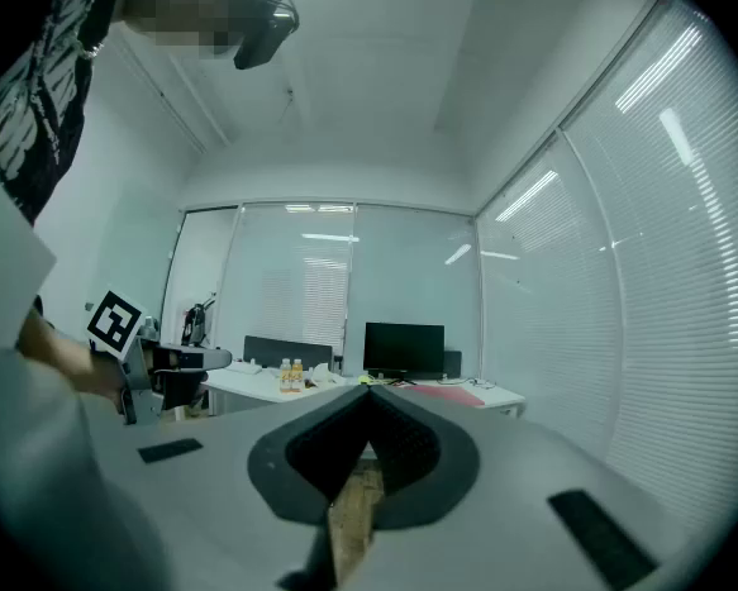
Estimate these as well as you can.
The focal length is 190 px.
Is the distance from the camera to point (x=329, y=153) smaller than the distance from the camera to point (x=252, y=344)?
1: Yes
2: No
2

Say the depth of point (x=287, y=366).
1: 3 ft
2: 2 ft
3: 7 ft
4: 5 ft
1

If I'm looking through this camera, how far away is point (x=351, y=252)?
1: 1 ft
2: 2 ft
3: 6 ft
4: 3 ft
3

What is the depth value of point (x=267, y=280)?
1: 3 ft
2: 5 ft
2

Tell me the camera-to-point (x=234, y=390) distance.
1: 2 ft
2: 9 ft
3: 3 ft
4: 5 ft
3

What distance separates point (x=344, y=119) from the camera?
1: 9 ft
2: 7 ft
2

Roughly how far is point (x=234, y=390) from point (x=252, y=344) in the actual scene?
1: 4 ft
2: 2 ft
2

